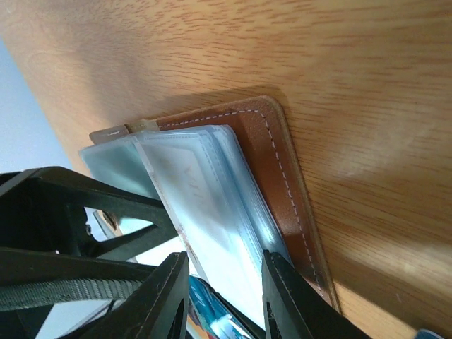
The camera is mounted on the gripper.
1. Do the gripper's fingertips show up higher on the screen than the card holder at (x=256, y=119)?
nope
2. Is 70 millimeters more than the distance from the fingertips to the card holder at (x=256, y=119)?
yep
